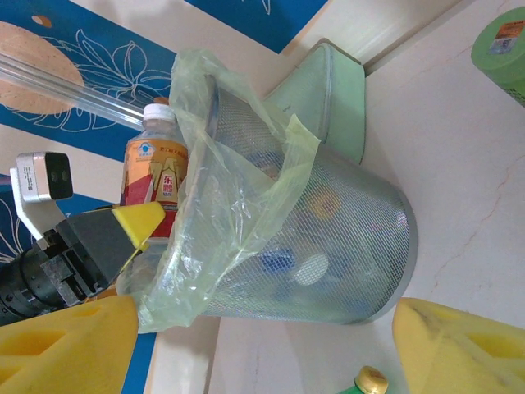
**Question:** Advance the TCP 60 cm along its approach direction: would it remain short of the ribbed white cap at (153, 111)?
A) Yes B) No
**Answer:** B) No

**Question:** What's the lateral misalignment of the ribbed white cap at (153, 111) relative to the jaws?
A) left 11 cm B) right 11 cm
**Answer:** A) left 11 cm

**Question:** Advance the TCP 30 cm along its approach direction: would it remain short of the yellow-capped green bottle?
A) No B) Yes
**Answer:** A) No

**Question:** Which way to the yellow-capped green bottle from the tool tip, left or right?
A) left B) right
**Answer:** B) right

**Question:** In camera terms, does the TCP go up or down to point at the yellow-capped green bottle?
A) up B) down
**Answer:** B) down

